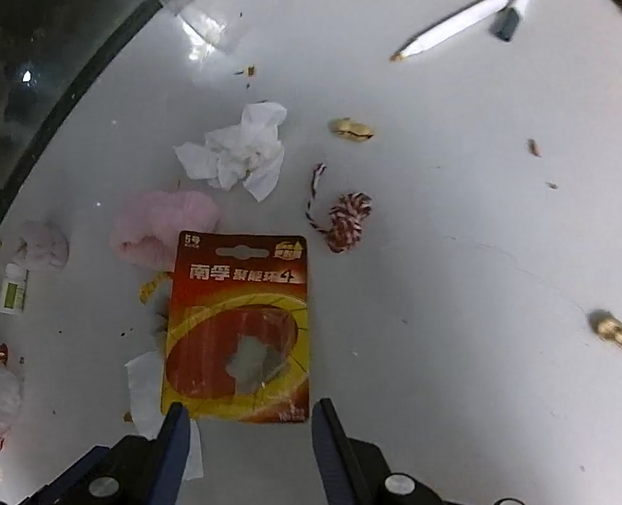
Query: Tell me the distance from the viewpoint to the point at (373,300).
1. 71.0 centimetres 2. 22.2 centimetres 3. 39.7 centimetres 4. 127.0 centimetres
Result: 2
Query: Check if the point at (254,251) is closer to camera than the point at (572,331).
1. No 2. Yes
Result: 1
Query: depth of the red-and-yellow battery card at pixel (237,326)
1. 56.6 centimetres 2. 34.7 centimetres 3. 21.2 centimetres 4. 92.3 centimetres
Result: 3
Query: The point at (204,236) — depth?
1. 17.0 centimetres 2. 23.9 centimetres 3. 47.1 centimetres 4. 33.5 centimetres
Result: 2
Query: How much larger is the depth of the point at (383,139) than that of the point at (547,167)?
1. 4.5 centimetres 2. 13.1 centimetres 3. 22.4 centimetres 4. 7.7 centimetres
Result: 1
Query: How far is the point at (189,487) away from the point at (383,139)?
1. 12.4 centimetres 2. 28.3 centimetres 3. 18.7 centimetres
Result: 2
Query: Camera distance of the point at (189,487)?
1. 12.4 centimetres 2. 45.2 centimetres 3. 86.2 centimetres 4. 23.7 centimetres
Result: 4
